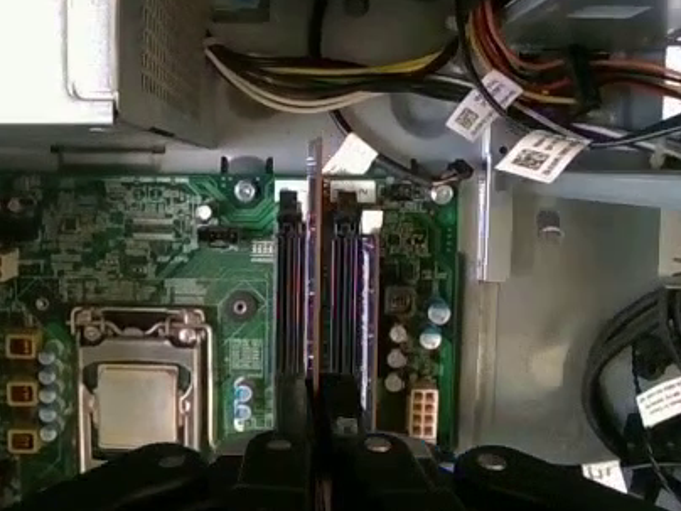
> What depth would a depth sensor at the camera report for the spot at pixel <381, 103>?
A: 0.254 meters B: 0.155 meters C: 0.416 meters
A
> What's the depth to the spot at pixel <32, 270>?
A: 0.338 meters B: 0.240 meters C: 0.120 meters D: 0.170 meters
B
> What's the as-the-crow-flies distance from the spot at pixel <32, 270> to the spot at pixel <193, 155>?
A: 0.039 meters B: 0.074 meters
B
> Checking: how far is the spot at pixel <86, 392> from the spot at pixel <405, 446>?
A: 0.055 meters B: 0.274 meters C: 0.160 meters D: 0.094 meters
C
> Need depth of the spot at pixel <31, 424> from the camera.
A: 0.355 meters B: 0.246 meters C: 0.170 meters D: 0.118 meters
B
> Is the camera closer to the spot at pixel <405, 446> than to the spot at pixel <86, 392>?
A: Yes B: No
A
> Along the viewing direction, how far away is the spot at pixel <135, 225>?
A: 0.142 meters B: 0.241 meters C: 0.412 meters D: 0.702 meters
B
